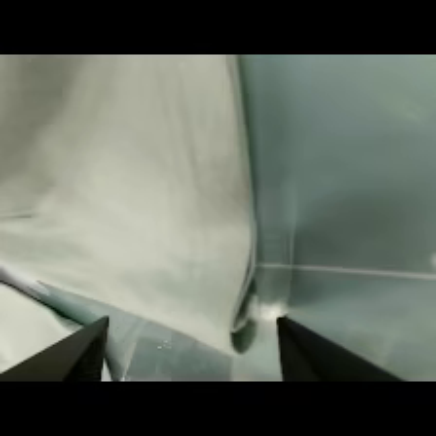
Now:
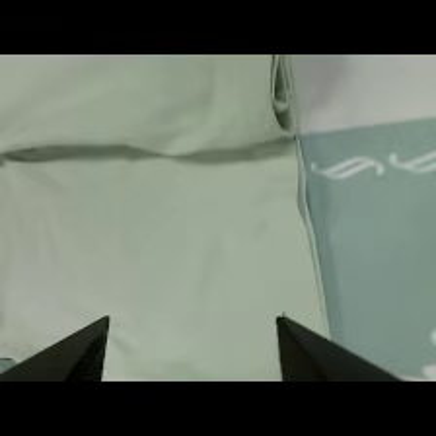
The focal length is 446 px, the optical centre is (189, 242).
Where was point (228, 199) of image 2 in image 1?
out of view
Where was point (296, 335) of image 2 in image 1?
on the gripper
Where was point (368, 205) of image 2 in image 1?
out of view
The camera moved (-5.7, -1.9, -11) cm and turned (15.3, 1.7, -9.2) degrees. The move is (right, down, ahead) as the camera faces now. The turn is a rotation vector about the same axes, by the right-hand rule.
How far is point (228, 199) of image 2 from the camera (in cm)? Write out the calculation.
Same point in image 1: out of view, so can't triangulate
Depth by eye ≈ 25.9 cm
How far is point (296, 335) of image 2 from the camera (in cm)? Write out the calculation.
Same point in image 1: it moves with the camera, so can't triangulate
Depth by eye ≈ 17.1 cm
